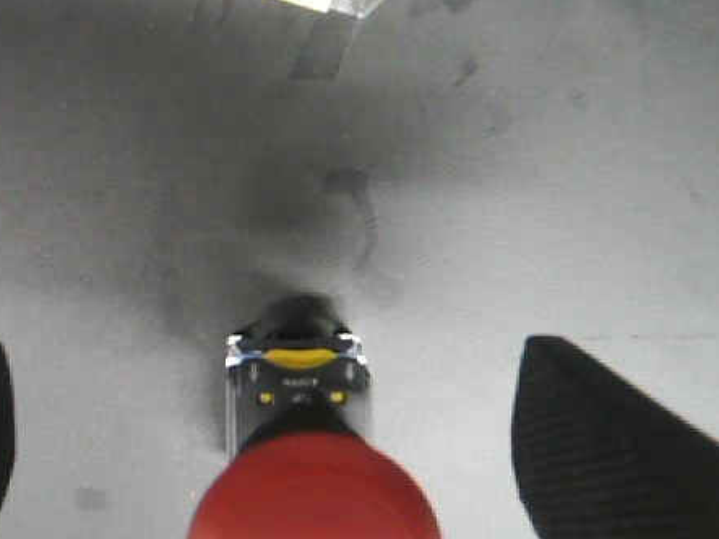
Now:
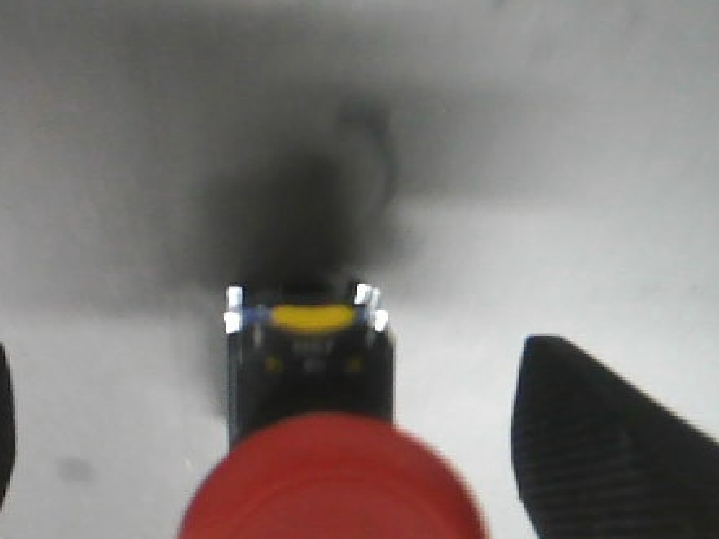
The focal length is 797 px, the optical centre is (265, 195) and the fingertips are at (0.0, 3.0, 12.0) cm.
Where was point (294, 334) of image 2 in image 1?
[285, 370]
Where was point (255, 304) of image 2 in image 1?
[252, 349]
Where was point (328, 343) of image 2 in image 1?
[314, 377]
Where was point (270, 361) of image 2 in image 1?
[264, 396]
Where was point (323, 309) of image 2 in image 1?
[310, 351]
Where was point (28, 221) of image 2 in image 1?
[52, 274]
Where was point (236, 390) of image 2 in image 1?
[234, 420]
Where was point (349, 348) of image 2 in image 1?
[333, 382]
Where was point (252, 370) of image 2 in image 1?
[248, 403]
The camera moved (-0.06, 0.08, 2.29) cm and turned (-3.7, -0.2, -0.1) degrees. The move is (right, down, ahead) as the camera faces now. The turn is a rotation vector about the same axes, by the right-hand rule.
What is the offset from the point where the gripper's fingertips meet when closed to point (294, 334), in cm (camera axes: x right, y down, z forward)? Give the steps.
Match in image 1: (285, 370)
Lens distortion: small
Corrected for the turn = (285, 370) rotated by (3.7, 0.2, 0.1) degrees = (287, 317)
Parallax in y = 317 - 334 = -17 px
Pixels from centre = 317 - 195 = 122 px
Depth = (focal length × move down - pixels from centre × move ahead) / parallax = (797 × 0.08 - 122 × 2.29) / (-17) = (63.76 - 279.38) / (-17) = -215.62 / (-17) = 12.7 cm
Right of the camera = (x - centre x) × depth / focal length = (294 - 265) × 12.7 / 797 = 0.5 cm
Down from the camera = (y - centre y) × depth / focal length = (334 - 195) × 12.7 / 797 = 2.2 cm
From the fingertips = (right, down, depth) - fingertips = (0.5, 2.2, 12.7) - (0.0, 3.0, 12.0) = (0.5, -0.8, 0.7) cm
Would the fingertips close on that exact spot? maybe
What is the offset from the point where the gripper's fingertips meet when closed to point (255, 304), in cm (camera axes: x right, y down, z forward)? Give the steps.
Match in image 1: (252, 349)
Lens distortion: small
Corrected for the turn = (252, 349) rotated by (3.7, 0.2, 0.1) degrees = (255, 296)
Parallax in y = 296 - 304 = -8 px, too small to triangulate
Depth ≈ 14.5 cm
Right of the camera = (x - centre x) × depth / focal length = (255 - 265) × 14.5 / 797 = -0.2 cm
Down from the camera = (y - centre y) × depth / focal length = (304 - 195) × 14.5 / 797 = 2.0 cm
From the fingertips = (right, down, depth) - fingertips = (-0.2, 2.0, 14.5) - (0.0, 3.0, 12.0) = (-0.2, -1.0, 2.5) cm
Would the fingertips close on that exact spot? no
